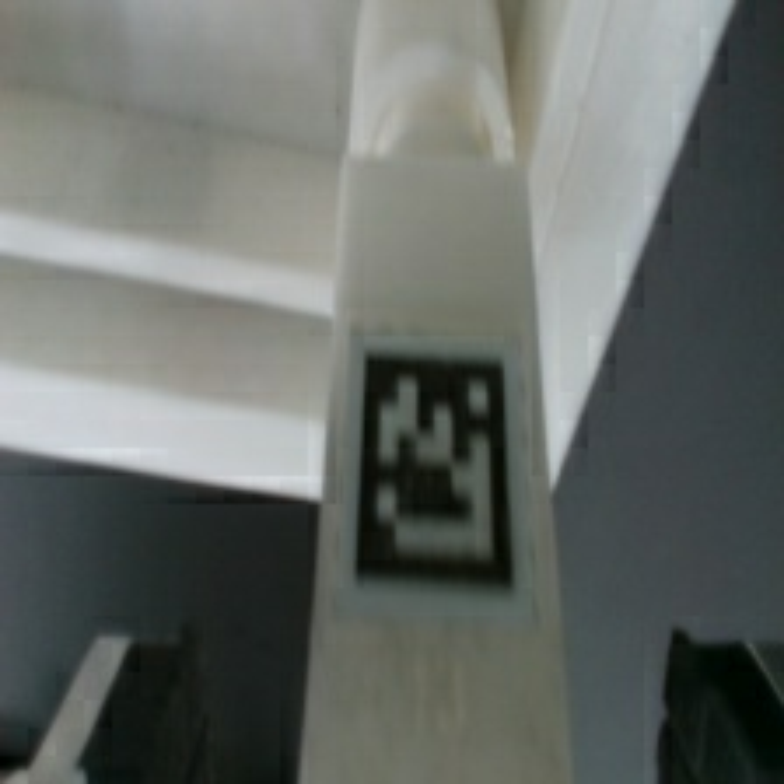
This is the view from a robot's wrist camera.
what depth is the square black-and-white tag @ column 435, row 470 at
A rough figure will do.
Around 77 millimeters.

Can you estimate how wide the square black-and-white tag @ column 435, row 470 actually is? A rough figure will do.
Around 24 millimeters.

